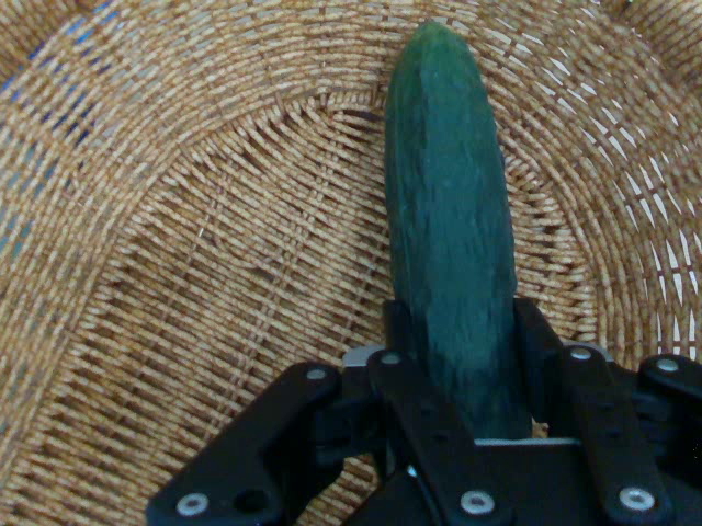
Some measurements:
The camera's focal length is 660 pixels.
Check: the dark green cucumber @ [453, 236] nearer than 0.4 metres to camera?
yes
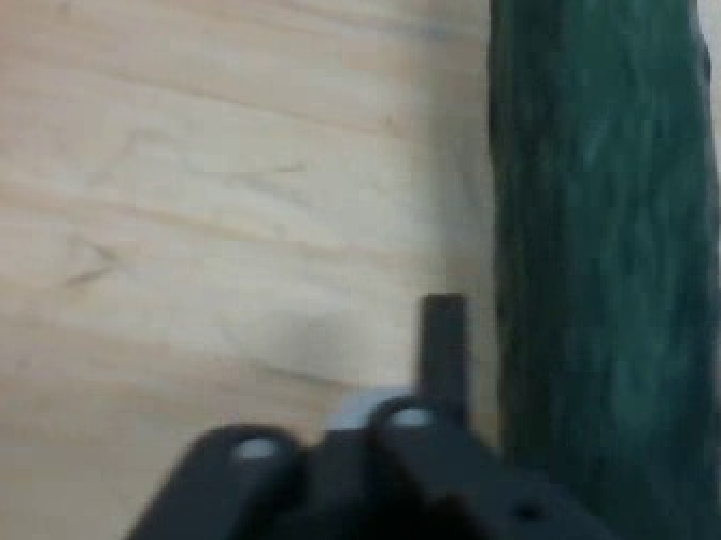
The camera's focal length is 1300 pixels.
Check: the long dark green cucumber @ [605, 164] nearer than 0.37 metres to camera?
yes
